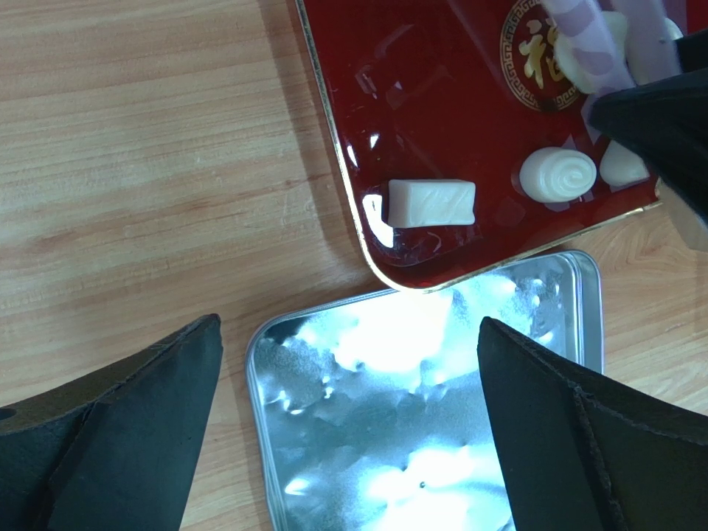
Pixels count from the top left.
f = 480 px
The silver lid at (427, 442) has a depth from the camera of 10 inches.
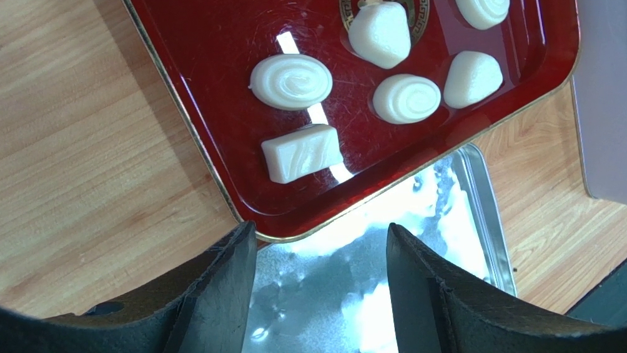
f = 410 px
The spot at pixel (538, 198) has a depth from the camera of 11 inches.
